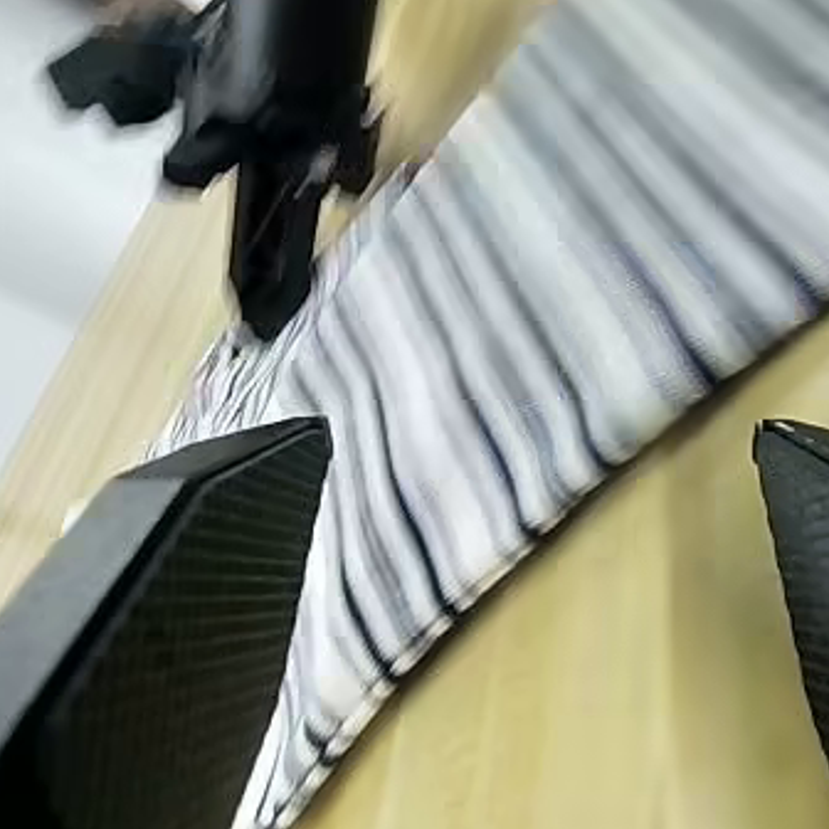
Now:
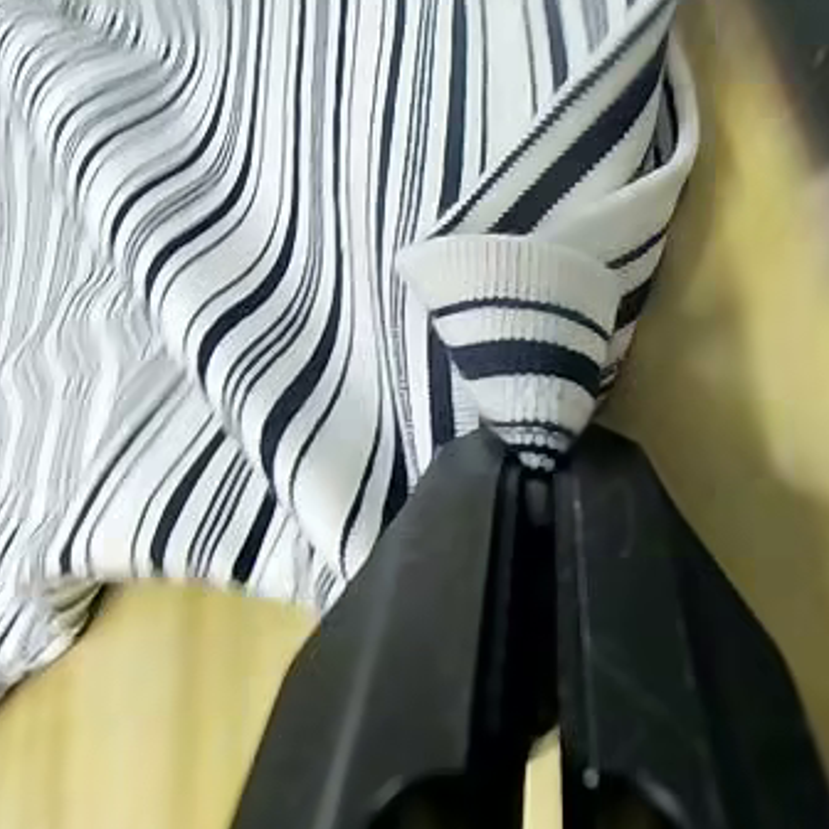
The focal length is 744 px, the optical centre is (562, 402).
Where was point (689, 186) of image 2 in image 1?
moved
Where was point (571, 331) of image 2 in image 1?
moved
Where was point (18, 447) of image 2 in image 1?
hidden
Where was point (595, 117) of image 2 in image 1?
moved
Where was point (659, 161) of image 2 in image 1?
moved
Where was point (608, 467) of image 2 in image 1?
on the gripper
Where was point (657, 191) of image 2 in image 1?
moved
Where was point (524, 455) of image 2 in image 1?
moved
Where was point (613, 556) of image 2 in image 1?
on the gripper
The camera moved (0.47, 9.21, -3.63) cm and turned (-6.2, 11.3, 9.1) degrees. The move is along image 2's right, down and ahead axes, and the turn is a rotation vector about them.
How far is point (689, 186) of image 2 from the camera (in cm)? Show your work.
In image 1: it moved, so can't triangulate
Depth by eye ≈ 9.9 cm
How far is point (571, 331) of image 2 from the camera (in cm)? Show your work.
In image 1: it moved, so can't triangulate
Depth by eye ≈ 8.2 cm
